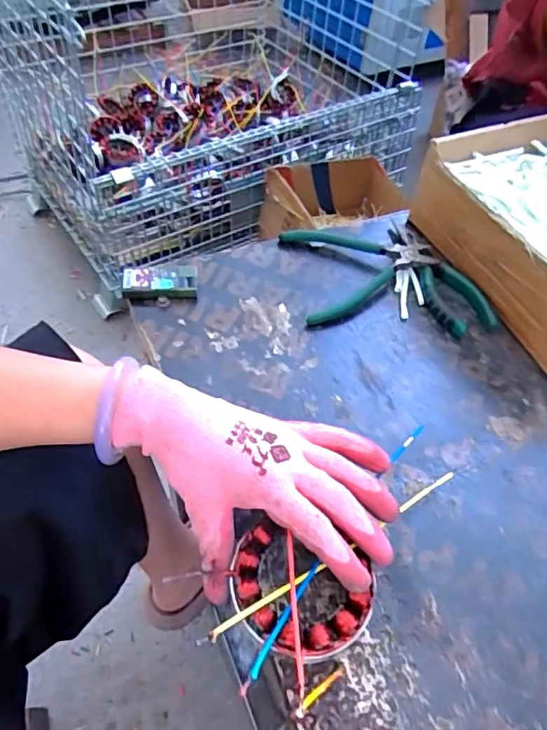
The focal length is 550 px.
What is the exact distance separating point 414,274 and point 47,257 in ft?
3.660

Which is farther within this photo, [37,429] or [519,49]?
[519,49]

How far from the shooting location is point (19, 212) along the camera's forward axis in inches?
58.45

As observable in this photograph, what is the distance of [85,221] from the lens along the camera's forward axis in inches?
47.04

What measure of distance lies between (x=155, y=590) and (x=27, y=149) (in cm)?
118.1

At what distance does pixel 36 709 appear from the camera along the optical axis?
0.766 meters

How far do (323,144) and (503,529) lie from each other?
3.455ft

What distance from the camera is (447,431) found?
1.446 ft

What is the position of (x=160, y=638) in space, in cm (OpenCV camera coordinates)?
(-17.5, 42.4, 85.0)

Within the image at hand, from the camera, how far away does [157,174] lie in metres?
1.066

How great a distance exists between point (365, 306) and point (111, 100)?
123.3 cm

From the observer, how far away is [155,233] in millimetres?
1117

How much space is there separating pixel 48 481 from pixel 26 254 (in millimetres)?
1171

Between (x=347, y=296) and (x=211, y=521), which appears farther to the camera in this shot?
(x=347, y=296)

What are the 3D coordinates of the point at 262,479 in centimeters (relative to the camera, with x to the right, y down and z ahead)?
(-0.7, 6.7, 32.1)

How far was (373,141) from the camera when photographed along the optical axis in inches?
51.30

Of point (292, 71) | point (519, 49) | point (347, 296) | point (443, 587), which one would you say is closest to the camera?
point (443, 587)

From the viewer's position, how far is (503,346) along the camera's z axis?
510mm

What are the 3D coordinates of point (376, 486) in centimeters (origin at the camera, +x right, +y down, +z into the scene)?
(6.4, 7.6, 34.4)

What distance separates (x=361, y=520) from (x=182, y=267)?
0.965 ft

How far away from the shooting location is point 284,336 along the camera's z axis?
0.489 meters

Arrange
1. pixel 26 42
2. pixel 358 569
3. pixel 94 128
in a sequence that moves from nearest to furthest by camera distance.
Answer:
1. pixel 358 569
2. pixel 26 42
3. pixel 94 128
